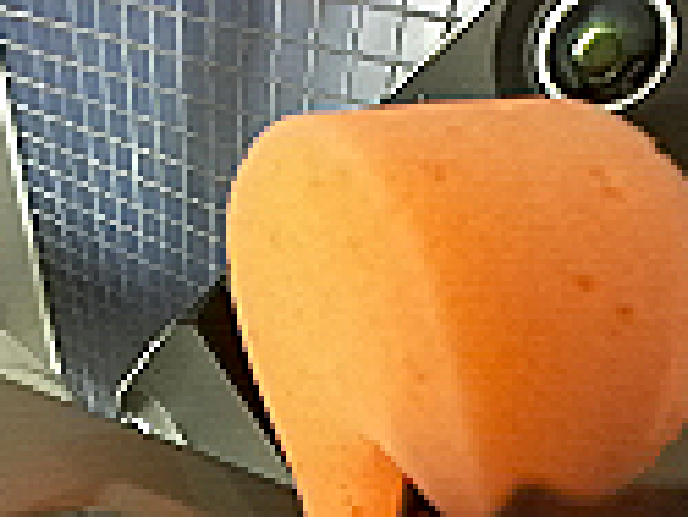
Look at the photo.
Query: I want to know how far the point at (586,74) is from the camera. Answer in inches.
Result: 7.6 in
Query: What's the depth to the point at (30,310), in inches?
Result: 44.0 in
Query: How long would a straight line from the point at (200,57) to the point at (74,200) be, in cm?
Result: 44.3 cm
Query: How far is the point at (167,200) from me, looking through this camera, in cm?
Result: 80.3 cm
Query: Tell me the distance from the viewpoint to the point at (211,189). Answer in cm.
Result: 74.3 cm
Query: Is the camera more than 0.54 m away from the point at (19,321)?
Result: yes
